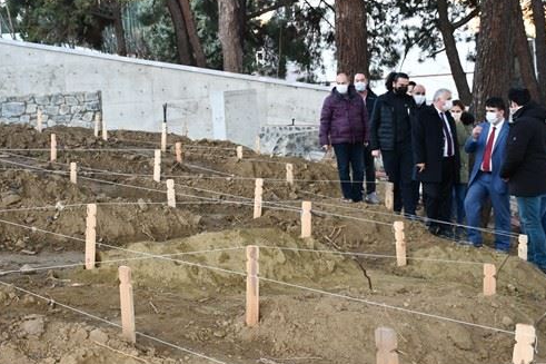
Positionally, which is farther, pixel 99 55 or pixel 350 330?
pixel 99 55

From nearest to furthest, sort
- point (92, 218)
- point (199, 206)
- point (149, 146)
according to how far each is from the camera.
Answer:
1. point (92, 218)
2. point (199, 206)
3. point (149, 146)

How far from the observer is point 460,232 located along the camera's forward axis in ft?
30.9

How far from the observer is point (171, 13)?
20922 millimetres

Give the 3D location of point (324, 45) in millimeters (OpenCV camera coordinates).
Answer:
(1520, -4095, 24309)

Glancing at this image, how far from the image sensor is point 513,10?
36.8 ft

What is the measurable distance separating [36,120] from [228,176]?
7894mm

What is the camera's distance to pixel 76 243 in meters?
8.45

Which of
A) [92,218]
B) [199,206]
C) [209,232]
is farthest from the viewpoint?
[199,206]

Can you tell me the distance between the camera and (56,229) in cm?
861

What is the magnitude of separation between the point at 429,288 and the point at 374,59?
1775 centimetres

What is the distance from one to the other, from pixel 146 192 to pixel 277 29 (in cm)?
1398

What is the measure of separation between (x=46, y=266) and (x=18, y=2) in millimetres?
16112

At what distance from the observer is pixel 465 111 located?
953cm

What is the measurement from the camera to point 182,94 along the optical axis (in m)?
17.6

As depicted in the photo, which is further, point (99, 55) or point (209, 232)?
point (99, 55)

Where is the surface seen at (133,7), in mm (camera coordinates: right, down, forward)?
(-5135, -6461, 29477)

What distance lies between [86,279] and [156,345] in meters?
1.69

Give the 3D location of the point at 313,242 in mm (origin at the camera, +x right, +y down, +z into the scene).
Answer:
(384, 582, 7888)

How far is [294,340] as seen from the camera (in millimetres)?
5557

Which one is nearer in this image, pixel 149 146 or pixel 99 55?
pixel 149 146

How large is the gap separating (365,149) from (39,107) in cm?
1023

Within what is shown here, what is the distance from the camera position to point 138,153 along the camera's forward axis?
13.4 m
